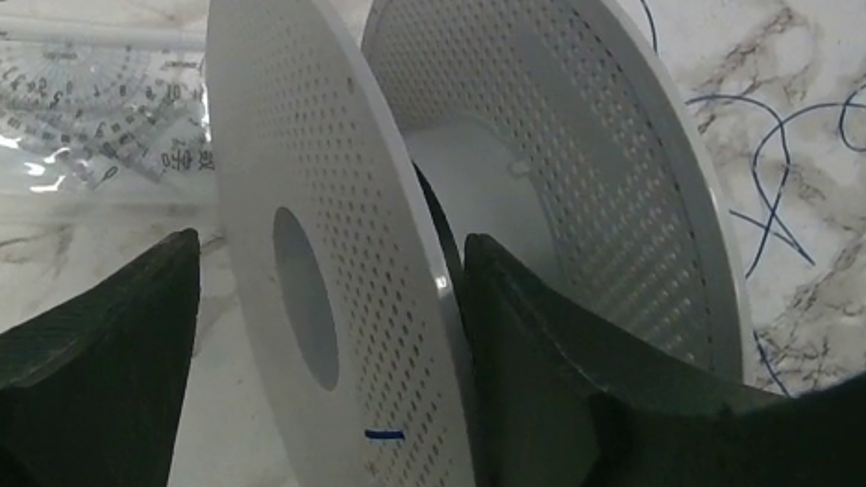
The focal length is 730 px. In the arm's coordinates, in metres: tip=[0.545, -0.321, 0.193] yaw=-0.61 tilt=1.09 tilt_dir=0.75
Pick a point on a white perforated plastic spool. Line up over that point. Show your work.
White perforated plastic spool: at (494, 36)
Going straight down, the gripper lands at: (198, 268)
Gap right in the picture ~ 0.050 m
Gap up in the picture ~ 0.057 m
Picture right, in the arm's axes = (cos(yaw), sin(yaw)) = (cos(-0.61), sin(-0.61)) = (0.820, -0.573)
Picture up, in the arm's axes = (-sin(yaw), cos(yaw)) = (0.573, 0.820)
Move = gap right * picture right + gap up * picture up = 0.050 * (0.820, -0.573) + 0.057 * (0.573, 0.820) = (0.074, 0.018) m
Goal = tip + move = (0.545, -0.321) + (0.074, 0.018) = (0.619, -0.303) m
Distance to move = sqrt(0.074**2 + 0.018**2) = 0.076 m
Lined up before moving (within 0.02 m)? 0.076 >= 0.02, so no
